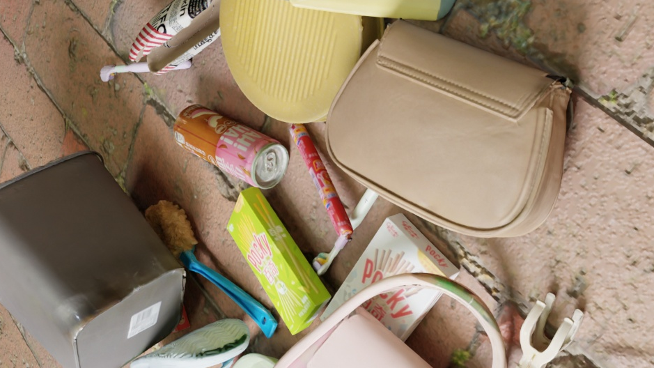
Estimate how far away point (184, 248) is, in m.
0.803
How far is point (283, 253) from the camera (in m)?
0.716
